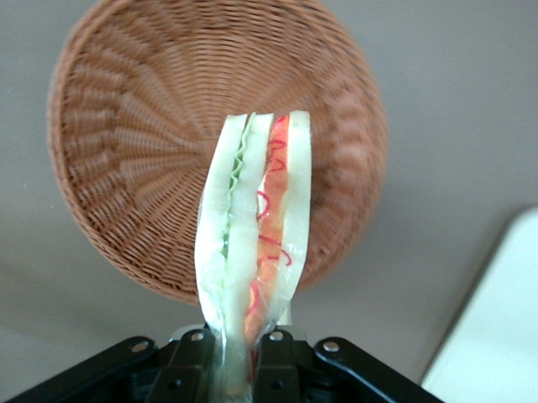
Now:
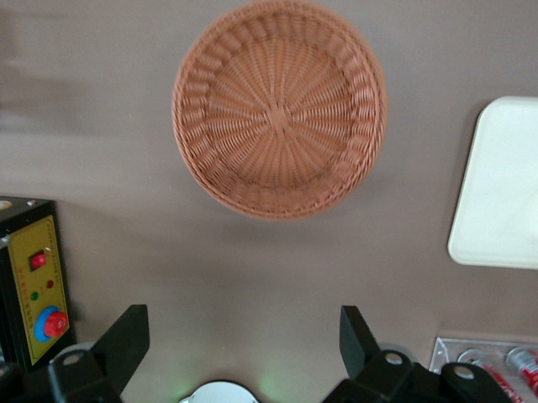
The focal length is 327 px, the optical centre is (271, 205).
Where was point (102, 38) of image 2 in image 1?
out of view
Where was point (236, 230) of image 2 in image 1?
[135, 288]
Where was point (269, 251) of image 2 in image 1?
[175, 327]
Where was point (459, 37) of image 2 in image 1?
[512, 103]
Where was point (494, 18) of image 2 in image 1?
out of view
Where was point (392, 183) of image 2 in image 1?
[364, 282]
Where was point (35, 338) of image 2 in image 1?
out of view
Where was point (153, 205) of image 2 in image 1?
[25, 225]
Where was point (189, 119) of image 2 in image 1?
[80, 122]
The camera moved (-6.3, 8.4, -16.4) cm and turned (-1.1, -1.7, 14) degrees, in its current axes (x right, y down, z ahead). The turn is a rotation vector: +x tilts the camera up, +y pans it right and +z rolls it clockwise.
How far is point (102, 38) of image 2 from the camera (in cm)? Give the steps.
In image 1: out of view, so can't triangulate
Estimated depth: about 47.8 cm
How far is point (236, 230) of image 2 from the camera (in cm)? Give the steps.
In image 1: (135, 288)
Lens distortion: small
Corrected for the turn = (135, 288) rotated by (1.1, 1.7, -14) degrees = (170, 309)
Parallax in y = 309 - 230 = 79 px
Pixels from centre = 309 - 205 = 104 px
Depth = (focal length * move down - pixels from centre * move ahead) / parallax = (327 * 8.4 - 104 * (-16.4)) / 79 = (2746.8 - (-1705.6)) / 79 = 4452.4 / 79 = 56.4 cm
